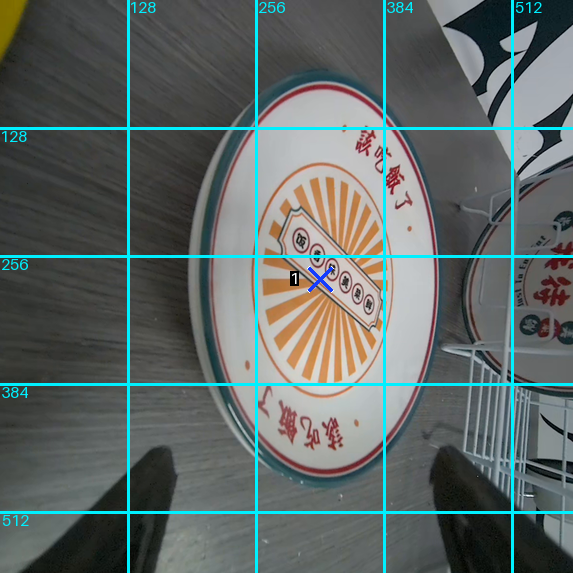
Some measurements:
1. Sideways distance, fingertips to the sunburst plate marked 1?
Right by 0.014 m
